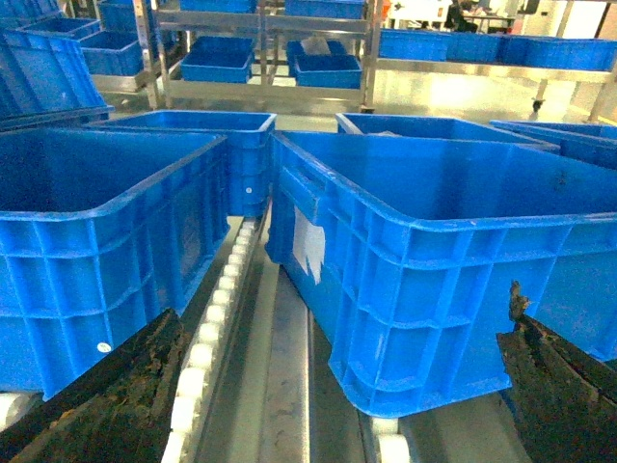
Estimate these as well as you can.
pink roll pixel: not in the image
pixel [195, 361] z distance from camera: 37.6 centimeters
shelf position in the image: [281, 367]
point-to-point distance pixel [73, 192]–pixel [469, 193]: 67.2 centimeters
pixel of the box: [453, 261]
